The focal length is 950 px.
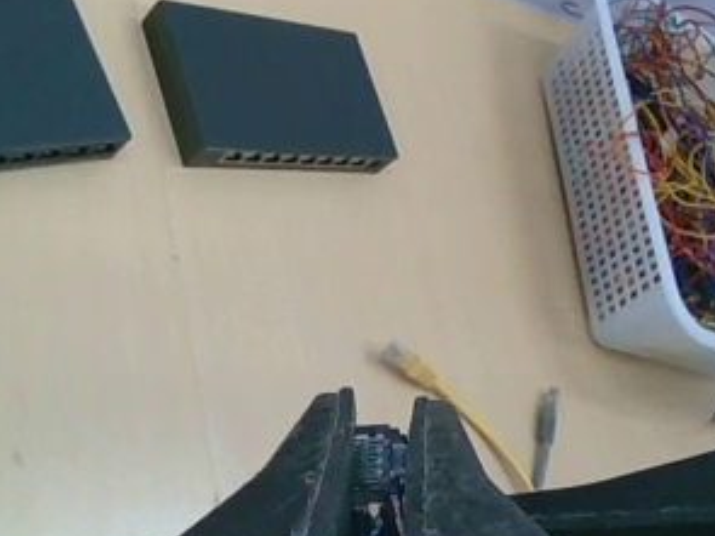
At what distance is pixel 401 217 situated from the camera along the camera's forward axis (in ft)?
2.190

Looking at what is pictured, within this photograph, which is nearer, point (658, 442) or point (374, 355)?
point (374, 355)

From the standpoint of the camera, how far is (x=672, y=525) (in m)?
0.146

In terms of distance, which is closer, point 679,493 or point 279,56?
point 679,493

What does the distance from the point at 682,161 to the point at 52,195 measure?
0.491 metres

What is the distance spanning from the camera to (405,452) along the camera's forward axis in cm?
11.7

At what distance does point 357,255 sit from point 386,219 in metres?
0.046

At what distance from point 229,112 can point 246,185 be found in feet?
0.150

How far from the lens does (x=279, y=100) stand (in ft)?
1.983

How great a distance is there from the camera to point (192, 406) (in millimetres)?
503

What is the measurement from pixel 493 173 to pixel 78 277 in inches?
14.77

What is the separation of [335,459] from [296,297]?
18.44 inches

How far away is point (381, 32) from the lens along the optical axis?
2.450 ft

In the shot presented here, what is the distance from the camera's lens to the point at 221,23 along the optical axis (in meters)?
0.602

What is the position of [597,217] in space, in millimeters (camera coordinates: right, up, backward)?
(192, 41, -750)

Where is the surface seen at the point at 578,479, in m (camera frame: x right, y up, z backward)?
(0.160, -0.152, -0.671)

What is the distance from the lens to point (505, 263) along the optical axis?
72.1 cm

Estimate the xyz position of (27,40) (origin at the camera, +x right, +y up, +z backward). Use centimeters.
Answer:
(-16.9, 11.7, -50.6)

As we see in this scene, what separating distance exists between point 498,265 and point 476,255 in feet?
0.077

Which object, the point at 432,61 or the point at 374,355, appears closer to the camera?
the point at 374,355

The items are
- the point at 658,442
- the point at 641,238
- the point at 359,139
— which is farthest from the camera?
the point at 658,442

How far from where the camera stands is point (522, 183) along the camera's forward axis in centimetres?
77.9

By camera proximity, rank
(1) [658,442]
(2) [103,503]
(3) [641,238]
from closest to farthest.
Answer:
(2) [103,503] < (3) [641,238] < (1) [658,442]
